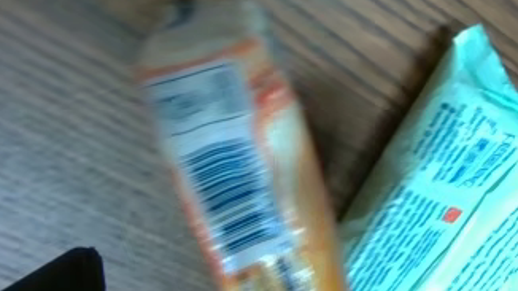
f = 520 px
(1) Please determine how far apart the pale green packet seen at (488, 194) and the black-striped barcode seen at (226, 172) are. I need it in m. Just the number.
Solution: 0.086
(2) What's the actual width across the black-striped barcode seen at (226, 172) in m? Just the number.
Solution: 0.013
